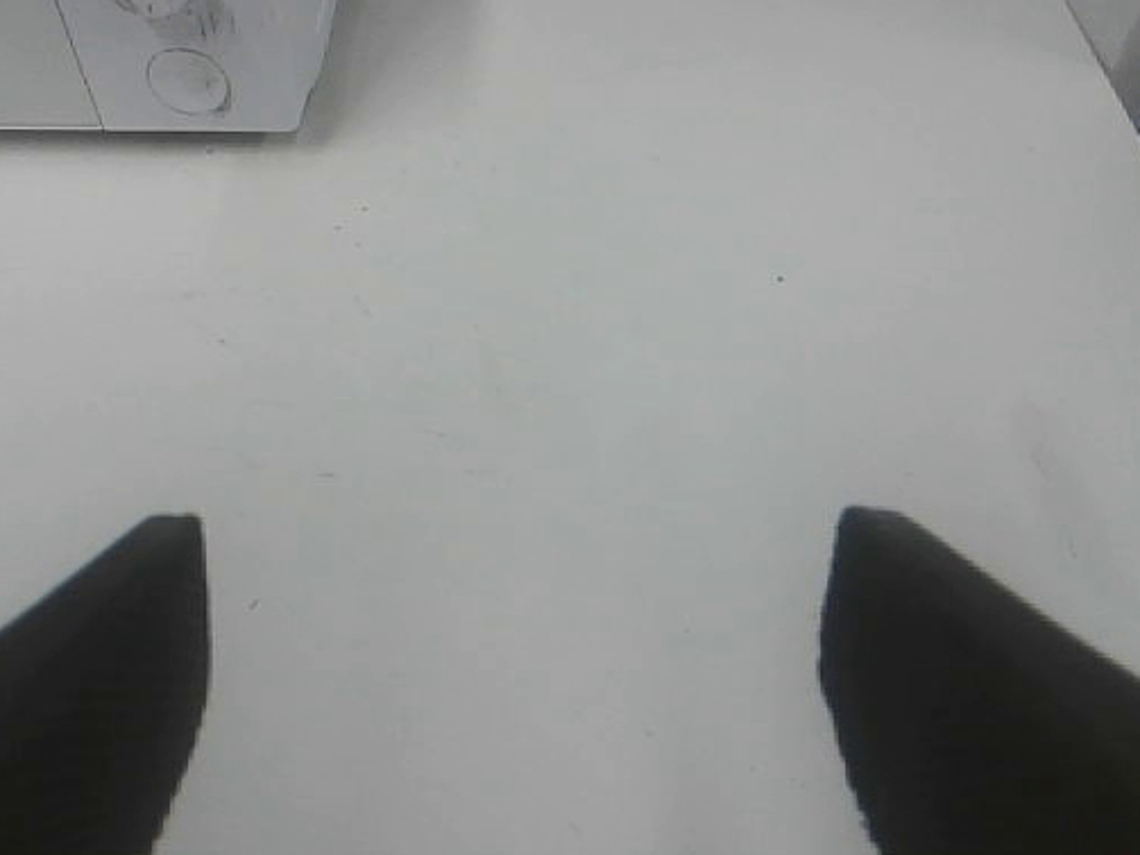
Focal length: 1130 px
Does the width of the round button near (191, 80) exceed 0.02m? yes
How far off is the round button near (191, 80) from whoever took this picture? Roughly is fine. 0.51m
